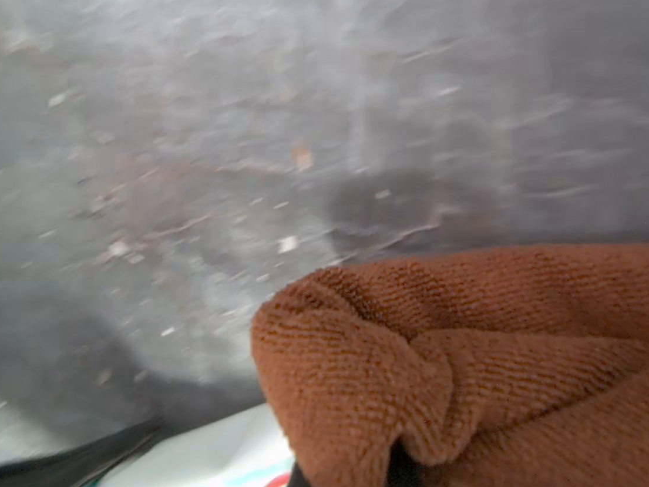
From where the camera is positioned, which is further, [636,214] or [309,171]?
[309,171]

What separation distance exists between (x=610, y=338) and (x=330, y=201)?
0.074m

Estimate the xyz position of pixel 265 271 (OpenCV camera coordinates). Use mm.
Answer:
(-17, 8, 122)

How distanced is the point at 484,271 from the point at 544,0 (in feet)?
0.184

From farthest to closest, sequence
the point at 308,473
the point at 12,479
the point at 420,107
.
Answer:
the point at 12,479 > the point at 420,107 > the point at 308,473

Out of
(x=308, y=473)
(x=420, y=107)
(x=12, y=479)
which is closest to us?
(x=308, y=473)

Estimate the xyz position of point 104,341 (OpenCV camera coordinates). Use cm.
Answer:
(-8.2, 3.4, 15.6)

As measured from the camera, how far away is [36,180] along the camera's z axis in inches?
5.71

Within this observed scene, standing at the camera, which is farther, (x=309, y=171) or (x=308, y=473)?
(x=309, y=171)

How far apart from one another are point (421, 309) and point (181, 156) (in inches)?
3.21

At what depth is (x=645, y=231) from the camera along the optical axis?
0.274ft

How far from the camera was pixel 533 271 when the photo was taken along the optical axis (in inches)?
3.53

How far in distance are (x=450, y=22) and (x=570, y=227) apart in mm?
52

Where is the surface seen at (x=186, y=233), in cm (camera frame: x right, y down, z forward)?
(-4.3, -0.3, 12.9)

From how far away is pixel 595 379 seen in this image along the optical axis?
0.085 m

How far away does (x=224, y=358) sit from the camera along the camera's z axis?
0.137 m

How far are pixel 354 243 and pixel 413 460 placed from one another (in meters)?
0.051

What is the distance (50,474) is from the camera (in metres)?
0.131

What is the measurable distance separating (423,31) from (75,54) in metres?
0.106

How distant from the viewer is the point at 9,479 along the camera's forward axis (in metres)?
0.129

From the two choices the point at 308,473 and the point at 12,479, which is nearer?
the point at 308,473

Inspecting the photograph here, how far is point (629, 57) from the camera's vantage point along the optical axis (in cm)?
7.6

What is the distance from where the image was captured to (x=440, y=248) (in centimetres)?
10.1
